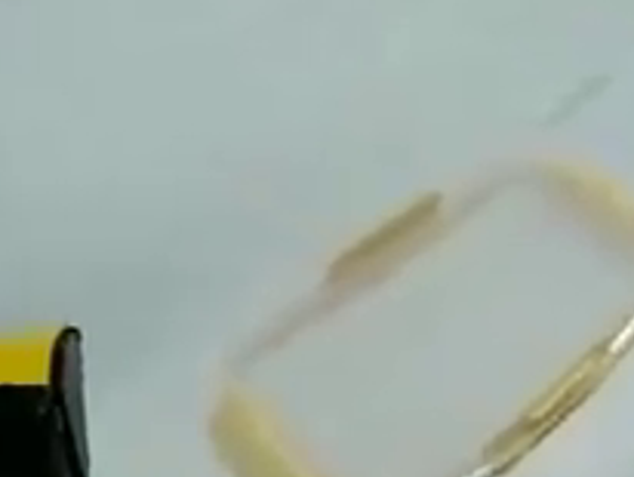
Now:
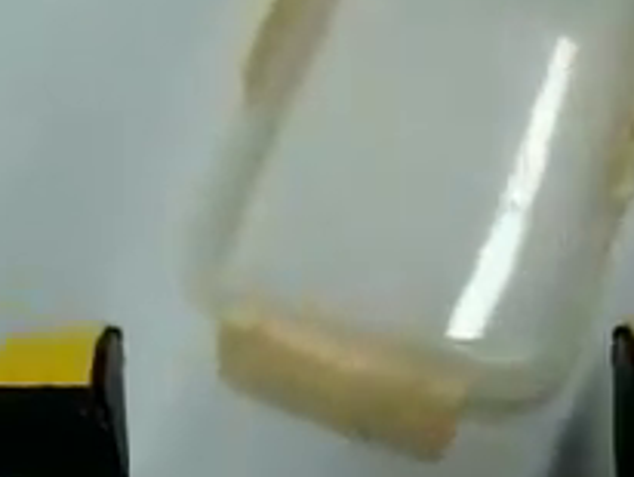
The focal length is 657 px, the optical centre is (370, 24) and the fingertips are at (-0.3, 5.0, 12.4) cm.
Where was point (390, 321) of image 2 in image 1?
[317, 446]
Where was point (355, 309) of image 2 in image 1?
[303, 429]
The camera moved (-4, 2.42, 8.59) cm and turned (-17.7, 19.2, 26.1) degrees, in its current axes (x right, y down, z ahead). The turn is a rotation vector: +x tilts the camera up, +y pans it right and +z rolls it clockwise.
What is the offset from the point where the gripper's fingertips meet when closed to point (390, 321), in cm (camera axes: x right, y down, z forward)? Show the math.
Same point in image 1: (317, 446)
Lens distortion: too large to triangulate
Depth ≈ 15.9 cm
Right of the camera ≈ 0.5 cm
Down from the camera ≈ 7.7 cm
From the fingertips = (right, down, depth) - fingertips = (0.5, 7.7, 15.9) - (-0.3, 5.0, 12.4) = (0.8, 2.7, 3.5) cm
Is that point where the fingertips would close? no
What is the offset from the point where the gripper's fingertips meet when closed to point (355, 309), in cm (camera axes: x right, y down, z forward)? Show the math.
Same point in image 1: (303, 429)
Lens distortion: too large to triangulate
Depth ≈ 16.2 cm
Right of the camera ≈ -0.4 cm
Down from the camera ≈ 7.5 cm
From the fingertips = (right, down, depth) - fingertips = (-0.4, 7.5, 16.2) - (-0.3, 5.0, 12.4) = (-0.1, 2.5, 3.8) cm
Is that point where the fingertips would close? no
